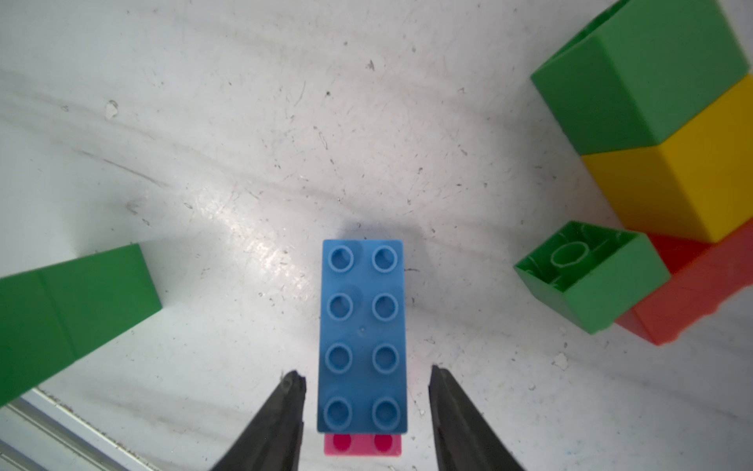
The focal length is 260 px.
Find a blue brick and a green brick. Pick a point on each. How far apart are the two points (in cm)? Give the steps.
Blue brick: at (362, 336), depth ≈ 9.2 cm
Green brick: at (655, 59), depth ≈ 7.9 cm
Difference in the image plane ≈ 12.0 cm
Depth difference = 9.2 - 7.9 = 1.3 cm
Total distance = √(difference in the image plane² + depth difference²) = √(12.0² + 1.3²) = 12.1 cm
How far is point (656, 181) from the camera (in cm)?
9.1
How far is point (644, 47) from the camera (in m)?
0.079
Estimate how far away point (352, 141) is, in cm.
11.4
